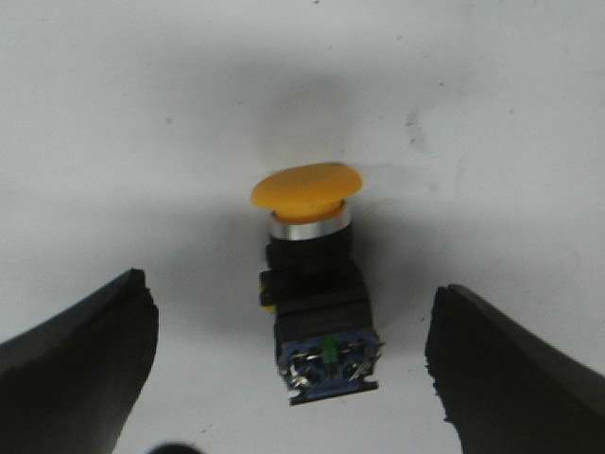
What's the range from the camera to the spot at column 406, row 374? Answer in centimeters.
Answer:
19.3 centimeters.
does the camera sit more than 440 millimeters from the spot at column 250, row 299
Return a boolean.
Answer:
False
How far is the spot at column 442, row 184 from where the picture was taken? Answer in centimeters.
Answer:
17.9 centimeters.
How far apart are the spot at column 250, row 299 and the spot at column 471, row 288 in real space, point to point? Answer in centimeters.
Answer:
8.9 centimeters.
